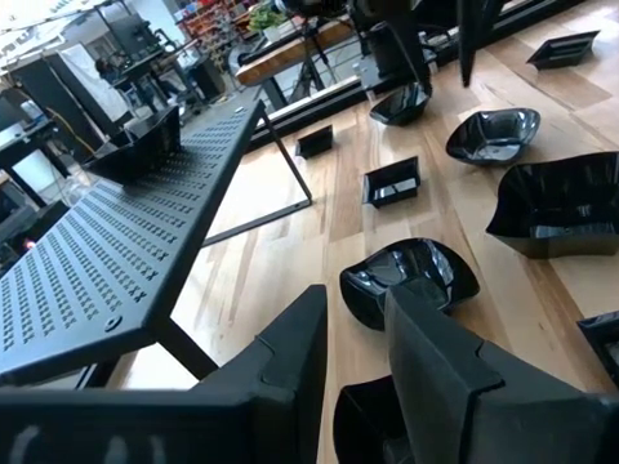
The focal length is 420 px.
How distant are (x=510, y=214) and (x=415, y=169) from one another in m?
0.145

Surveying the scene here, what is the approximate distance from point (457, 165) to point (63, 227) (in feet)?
1.285

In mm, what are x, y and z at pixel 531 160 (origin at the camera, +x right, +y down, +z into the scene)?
(206, -66, 378)

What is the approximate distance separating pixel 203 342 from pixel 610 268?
13.28 inches

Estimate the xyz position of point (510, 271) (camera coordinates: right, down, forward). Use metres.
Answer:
(0.143, 0.028, 0.292)

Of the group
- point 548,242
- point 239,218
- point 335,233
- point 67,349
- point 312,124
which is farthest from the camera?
point 312,124

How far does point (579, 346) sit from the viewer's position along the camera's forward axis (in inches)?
8.92

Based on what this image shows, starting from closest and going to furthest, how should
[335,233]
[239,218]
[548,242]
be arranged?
1. [548,242]
2. [335,233]
3. [239,218]

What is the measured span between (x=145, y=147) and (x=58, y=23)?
4296 millimetres

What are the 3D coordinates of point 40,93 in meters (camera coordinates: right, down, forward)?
(-2.265, -1.170, 3.587)

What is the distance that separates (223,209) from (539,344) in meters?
0.490

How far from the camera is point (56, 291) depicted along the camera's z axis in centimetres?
27.2

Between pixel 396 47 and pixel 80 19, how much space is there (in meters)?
4.135

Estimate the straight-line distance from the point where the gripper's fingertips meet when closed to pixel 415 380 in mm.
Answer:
30

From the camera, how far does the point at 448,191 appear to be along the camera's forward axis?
0.403m

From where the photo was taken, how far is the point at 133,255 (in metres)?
0.256

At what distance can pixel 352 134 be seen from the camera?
2.088 feet

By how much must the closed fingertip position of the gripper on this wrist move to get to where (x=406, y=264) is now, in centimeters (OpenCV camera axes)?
(5.8, 0.4, 19.6)

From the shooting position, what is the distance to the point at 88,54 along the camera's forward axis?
3809 millimetres

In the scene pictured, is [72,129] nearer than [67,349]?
No

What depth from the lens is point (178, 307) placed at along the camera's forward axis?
47.4 cm

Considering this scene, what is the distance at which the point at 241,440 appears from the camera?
3.6 cm

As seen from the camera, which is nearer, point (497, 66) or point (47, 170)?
point (497, 66)

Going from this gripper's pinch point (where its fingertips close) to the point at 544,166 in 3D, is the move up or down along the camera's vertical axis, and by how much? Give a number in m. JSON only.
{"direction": "up", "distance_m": 0.068}

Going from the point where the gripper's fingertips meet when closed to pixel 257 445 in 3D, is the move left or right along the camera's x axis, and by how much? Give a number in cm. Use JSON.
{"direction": "left", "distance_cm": 1.9}

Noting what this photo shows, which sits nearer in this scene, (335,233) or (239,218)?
(335,233)

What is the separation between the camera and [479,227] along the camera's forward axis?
0.342 meters
